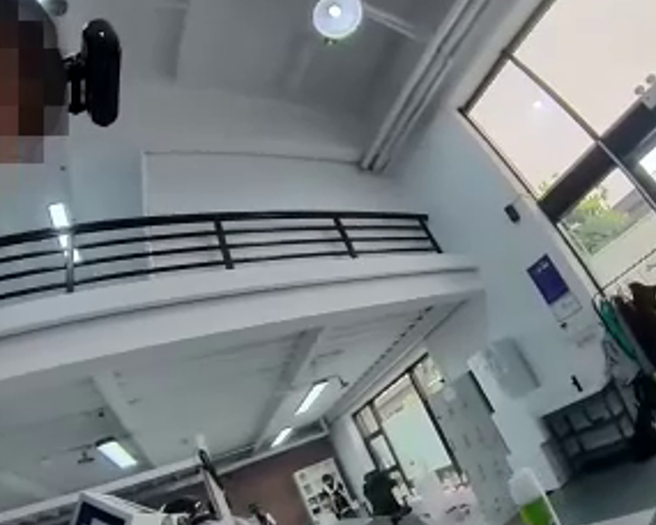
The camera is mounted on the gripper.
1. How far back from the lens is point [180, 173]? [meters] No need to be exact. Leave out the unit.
4.0
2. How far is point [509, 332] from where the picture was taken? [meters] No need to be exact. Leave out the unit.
3.5
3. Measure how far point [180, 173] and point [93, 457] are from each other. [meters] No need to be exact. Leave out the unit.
3.2
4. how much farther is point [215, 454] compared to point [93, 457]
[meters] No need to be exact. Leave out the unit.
2.3
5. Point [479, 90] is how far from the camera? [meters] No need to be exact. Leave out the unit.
4.2
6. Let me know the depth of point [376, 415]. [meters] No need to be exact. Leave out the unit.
5.6
